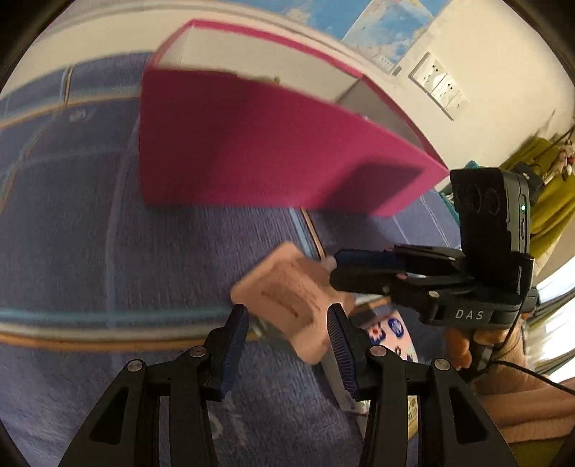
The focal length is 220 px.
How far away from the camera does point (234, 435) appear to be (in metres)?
0.091

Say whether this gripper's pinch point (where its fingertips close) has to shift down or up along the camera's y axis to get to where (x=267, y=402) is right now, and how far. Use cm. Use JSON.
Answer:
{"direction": "down", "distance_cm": 5.7}

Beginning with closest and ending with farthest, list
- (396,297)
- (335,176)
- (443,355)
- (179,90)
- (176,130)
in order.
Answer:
1. (179,90)
2. (176,130)
3. (396,297)
4. (335,176)
5. (443,355)

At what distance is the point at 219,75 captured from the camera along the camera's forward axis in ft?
0.238

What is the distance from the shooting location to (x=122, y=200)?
0.425 feet

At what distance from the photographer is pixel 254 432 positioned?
0.097 m

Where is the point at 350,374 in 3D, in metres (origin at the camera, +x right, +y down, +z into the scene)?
(0.023, 0.046, 0.071)

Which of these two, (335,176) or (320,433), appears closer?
(320,433)

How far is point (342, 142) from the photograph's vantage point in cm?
13.3

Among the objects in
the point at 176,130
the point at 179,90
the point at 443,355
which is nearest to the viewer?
the point at 179,90

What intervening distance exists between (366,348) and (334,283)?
72 millimetres

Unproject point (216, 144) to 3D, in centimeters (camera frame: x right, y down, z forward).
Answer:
(-4.1, -6.1, 11.2)

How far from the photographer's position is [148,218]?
135mm

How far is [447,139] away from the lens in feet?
1.615

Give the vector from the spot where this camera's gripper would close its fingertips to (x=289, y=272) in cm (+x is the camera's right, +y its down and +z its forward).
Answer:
(0.1, -2.0, 1.7)

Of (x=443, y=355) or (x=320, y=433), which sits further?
(x=443, y=355)

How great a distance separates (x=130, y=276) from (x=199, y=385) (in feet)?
0.297

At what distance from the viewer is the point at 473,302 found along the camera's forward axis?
0.099 meters

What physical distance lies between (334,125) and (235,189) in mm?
83

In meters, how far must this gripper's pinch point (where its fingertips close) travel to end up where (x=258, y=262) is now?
0.044

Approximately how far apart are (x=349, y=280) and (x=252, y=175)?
0.320 feet

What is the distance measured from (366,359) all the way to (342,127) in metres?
0.127

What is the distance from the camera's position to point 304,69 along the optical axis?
0.847 ft

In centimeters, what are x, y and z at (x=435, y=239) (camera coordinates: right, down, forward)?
(25.1, -1.9, 31.7)

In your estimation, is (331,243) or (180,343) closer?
(180,343)

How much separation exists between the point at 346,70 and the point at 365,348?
39.0 cm

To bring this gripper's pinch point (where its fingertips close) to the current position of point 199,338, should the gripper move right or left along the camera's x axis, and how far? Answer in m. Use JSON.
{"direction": "left", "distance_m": 0.051}
